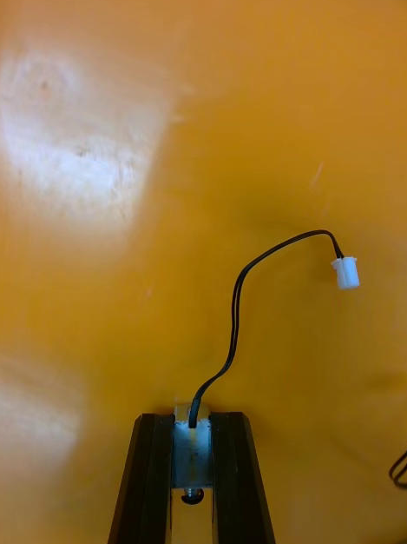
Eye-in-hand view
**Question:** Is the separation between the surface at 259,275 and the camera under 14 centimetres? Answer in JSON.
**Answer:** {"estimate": true}

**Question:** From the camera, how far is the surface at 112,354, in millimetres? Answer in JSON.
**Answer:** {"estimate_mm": 102}

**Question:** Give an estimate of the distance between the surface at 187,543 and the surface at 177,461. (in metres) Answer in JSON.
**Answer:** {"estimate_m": 0.042}

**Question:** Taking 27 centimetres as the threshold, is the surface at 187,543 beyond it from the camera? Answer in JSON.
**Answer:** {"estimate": false}

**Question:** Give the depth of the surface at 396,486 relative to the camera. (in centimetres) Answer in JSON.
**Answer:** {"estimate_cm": 10.9}

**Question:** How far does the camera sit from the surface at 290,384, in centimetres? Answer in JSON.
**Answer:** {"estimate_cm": 10.4}

